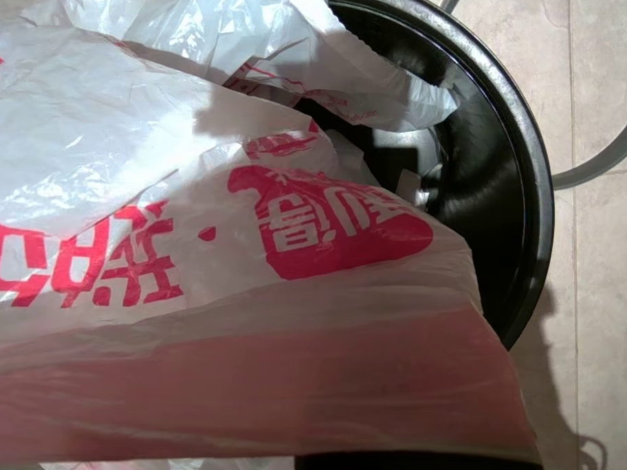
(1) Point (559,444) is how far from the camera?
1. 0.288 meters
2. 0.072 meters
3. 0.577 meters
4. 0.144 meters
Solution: 3. 0.577 meters
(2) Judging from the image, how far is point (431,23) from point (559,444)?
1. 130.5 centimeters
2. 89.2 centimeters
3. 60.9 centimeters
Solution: 3. 60.9 centimeters
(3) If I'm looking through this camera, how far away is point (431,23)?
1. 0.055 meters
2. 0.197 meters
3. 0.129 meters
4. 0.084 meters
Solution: 2. 0.197 meters
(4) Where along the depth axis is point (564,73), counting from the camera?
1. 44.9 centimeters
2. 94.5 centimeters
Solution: 1. 44.9 centimeters
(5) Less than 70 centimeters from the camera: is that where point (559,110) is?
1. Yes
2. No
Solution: 1. Yes
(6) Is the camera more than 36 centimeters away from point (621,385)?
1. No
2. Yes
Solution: 2. Yes
